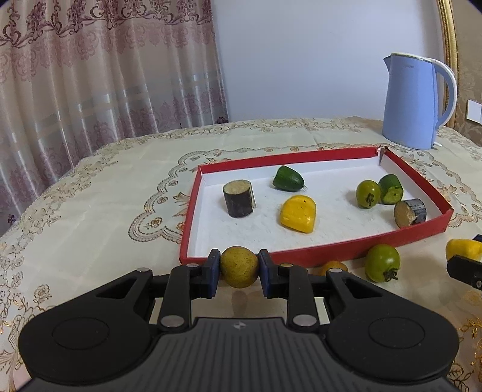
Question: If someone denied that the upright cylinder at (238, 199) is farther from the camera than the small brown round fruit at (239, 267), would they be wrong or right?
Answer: Wrong

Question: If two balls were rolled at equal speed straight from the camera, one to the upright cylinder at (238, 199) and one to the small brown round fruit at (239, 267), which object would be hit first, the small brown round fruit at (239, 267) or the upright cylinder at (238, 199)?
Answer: The small brown round fruit

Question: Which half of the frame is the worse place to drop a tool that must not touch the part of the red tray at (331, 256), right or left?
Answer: Right

